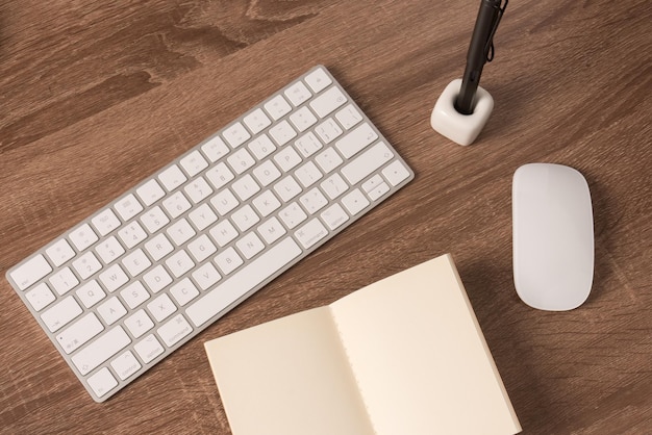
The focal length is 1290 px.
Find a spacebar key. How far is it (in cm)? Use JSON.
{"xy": [243, 281], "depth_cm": 93.4}
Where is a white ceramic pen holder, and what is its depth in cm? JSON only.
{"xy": [458, 120], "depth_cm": 95.8}
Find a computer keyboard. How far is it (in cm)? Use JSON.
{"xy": [206, 231], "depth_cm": 94.6}
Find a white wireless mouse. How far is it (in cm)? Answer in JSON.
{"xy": [552, 236], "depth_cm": 92.8}
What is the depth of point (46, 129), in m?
0.987
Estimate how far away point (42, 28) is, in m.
1.015
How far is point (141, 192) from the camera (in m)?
0.956
